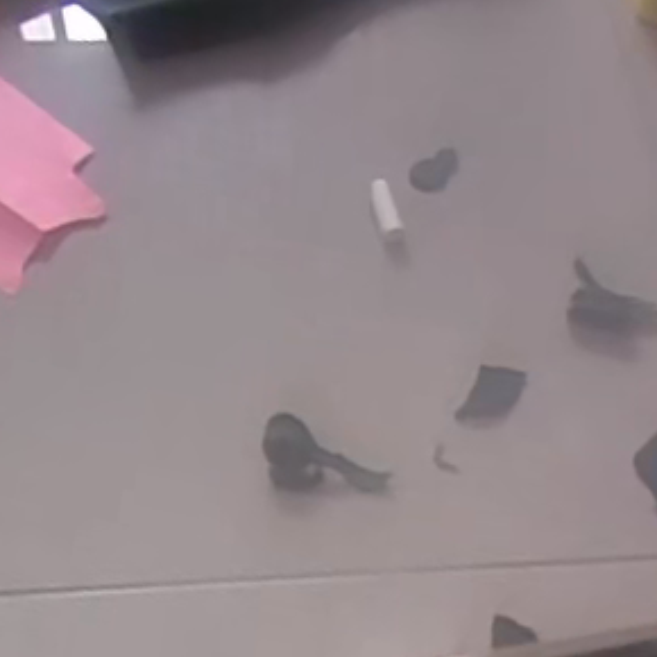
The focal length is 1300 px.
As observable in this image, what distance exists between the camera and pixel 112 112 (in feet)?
1.894

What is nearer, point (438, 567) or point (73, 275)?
point (438, 567)

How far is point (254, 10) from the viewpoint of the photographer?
23.41 inches

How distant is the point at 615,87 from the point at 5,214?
11.03 inches

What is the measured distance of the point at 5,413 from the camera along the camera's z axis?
49.3 cm

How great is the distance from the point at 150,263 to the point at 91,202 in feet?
0.140

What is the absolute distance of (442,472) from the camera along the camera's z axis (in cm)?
47.7

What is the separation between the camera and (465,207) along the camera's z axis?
55.1 cm

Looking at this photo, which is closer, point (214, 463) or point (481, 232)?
point (214, 463)

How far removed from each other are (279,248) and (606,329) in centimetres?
13.4

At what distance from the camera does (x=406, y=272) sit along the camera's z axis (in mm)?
528

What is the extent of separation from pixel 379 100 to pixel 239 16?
0.080 m

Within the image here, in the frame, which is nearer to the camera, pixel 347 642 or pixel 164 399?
pixel 347 642

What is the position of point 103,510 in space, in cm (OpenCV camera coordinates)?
(-8.1, 6.5, 47.0)

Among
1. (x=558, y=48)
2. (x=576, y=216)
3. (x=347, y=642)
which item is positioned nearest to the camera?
(x=347, y=642)

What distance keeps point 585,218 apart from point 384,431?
0.447 feet

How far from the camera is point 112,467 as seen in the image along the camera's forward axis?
1.572ft

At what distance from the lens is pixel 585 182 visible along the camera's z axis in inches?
22.09

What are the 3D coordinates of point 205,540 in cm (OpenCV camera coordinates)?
(-4.3, 7.4, 46.1)

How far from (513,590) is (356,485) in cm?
6.5

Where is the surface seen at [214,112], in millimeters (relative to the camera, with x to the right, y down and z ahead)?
(-51, -97, 577)

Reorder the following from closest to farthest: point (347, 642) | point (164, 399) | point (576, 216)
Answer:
point (347, 642)
point (164, 399)
point (576, 216)

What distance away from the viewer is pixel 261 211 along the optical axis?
549 millimetres
